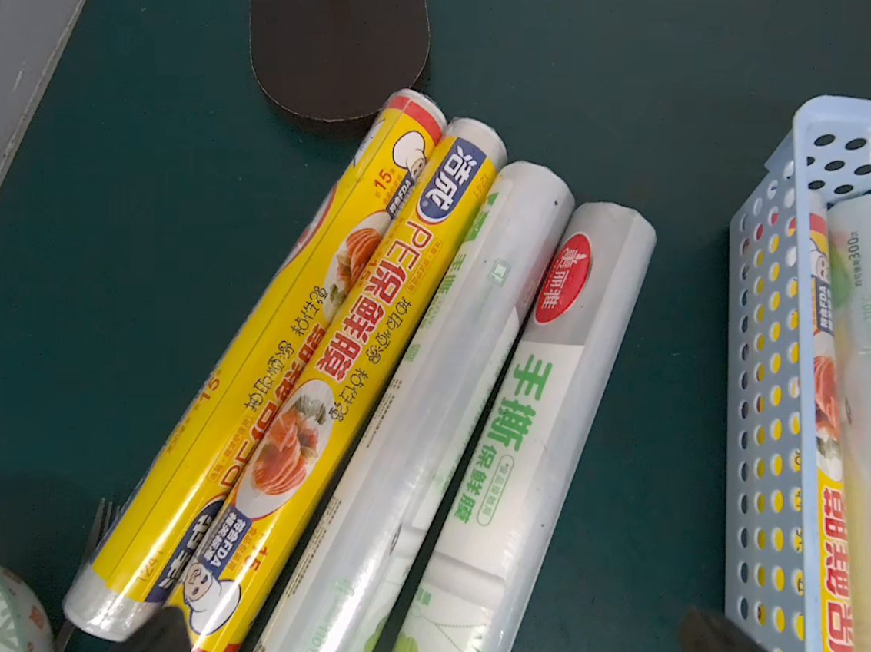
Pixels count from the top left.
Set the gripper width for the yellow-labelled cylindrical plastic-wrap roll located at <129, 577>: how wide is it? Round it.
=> 4 centimeters.
